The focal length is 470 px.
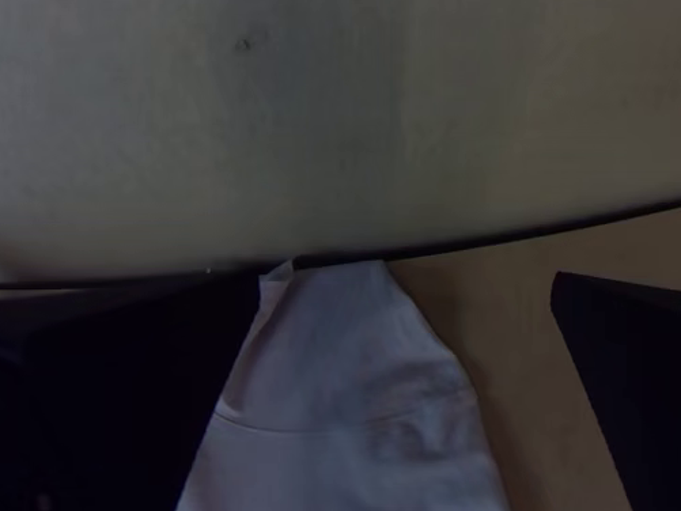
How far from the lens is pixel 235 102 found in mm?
234

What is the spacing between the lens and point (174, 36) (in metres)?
0.198

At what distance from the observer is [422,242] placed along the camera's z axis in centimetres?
34.1

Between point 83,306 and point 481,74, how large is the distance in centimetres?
20.3

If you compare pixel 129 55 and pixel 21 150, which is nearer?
pixel 129 55

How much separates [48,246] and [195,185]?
0.228 m

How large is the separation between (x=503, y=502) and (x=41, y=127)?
36.6 cm

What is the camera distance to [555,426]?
24.7 cm

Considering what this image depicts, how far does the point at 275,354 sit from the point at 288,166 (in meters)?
0.135

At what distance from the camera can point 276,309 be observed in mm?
345

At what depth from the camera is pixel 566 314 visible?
0.095 meters

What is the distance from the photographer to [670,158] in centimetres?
24.9

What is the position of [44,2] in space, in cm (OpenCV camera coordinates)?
(-15.8, -11.6, 17.7)

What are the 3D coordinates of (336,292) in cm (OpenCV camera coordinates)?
(-0.3, 2.7, 33.6)

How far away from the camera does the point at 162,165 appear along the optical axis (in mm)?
283

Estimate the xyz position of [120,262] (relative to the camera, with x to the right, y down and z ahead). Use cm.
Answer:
(-20.9, 1.5, 41.1)

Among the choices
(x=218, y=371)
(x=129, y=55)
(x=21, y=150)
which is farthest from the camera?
(x=21, y=150)

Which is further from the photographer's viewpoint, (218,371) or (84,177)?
(84,177)

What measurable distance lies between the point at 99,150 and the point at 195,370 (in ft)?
0.805

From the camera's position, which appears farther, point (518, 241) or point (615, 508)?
point (518, 241)

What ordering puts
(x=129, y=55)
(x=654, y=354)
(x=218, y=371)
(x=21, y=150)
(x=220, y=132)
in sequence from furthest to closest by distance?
(x=21, y=150) > (x=220, y=132) > (x=129, y=55) > (x=218, y=371) > (x=654, y=354)

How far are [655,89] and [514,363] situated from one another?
0.185 meters

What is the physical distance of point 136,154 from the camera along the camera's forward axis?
10.87 inches
